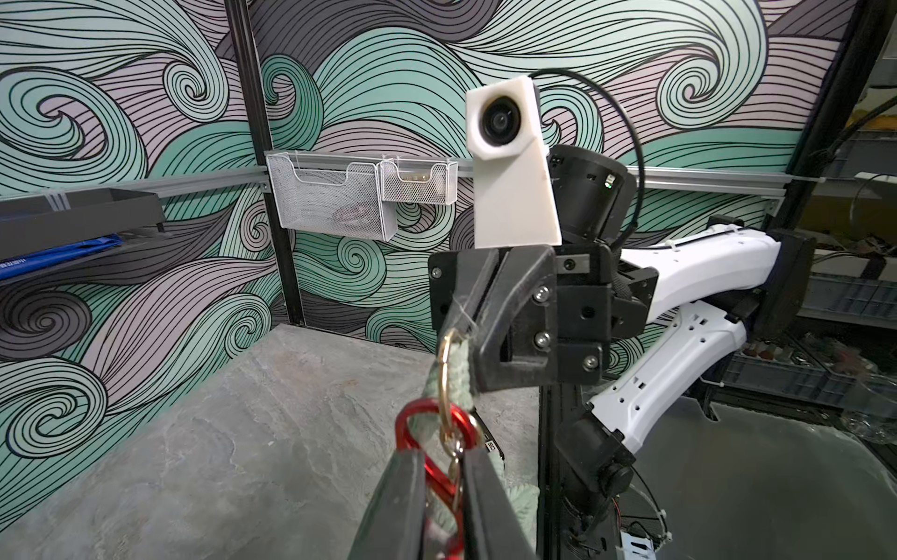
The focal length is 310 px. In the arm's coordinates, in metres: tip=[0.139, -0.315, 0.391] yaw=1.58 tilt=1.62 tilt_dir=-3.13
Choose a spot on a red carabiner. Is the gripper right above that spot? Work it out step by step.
Red carabiner: pixel (437, 478)
Spot straight below the gripper: (443, 463)
Gap right in the picture ≈ -0.001 m
Gap up in the picture ≈ -0.010 m
Picture right, in the arm's axes = (cos(yaw), sin(yaw)) = (cos(1.58), sin(1.58)) = (-0.009, 1.000)
Picture up, in the arm's axes = (-sin(yaw), cos(yaw)) = (-1.000, -0.009)
Move = gap right × picture right + gap up × picture up = -0.001 × (-0.009, 1.000) + (-0.010) × (-1.000, -0.009) = (0.010, -0.001) m
Goal = tip + move = (0.139, -0.315) + (0.010, -0.001) = (0.149, -0.316) m
Distance to move = √(0.010² + (-0.001)²) = 0.010 m
Lined up (within 0.02 m)? 0.010 < 0.02, so yes
